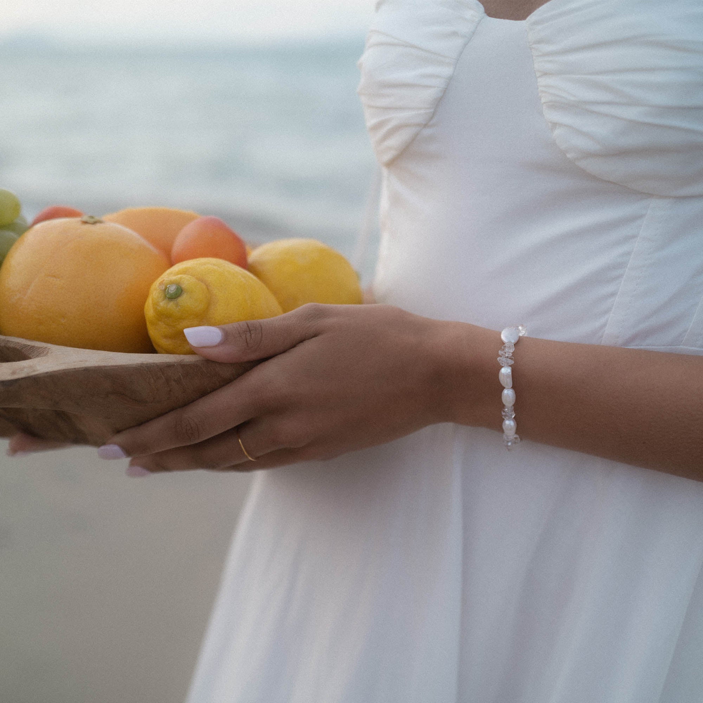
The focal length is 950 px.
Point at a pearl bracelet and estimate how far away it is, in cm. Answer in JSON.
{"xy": [507, 382], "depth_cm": 44.8}
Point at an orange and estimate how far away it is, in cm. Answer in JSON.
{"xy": [154, 223], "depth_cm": 53.4}
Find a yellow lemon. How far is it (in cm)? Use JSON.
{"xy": [203, 301], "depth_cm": 43.2}
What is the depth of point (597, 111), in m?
0.46
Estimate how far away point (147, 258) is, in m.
0.47
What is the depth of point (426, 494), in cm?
51.0
